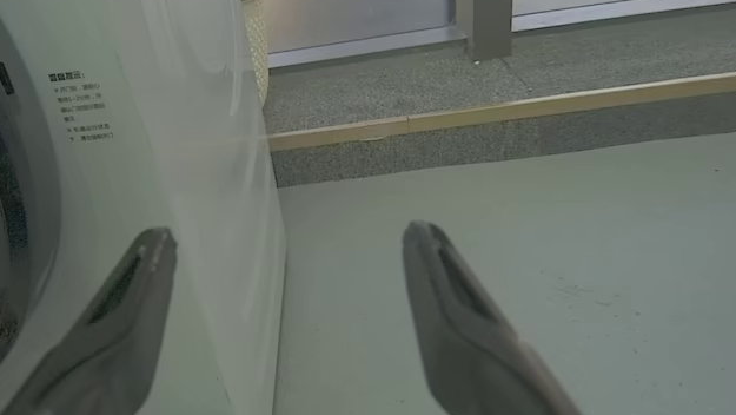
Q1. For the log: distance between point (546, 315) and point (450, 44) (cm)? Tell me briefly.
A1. The distance is about 75 cm.

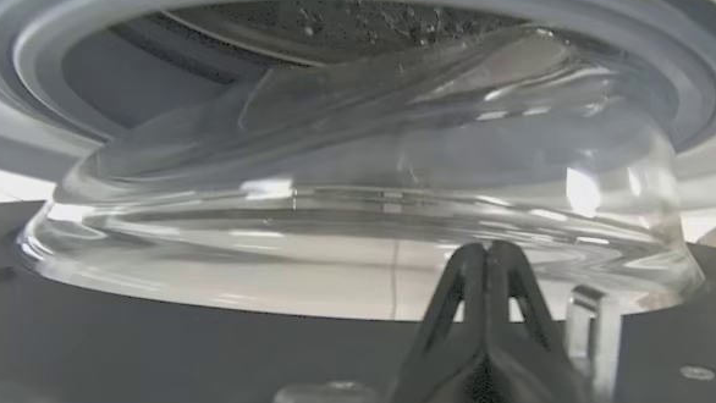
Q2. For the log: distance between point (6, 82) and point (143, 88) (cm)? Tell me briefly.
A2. The distance is about 8 cm.

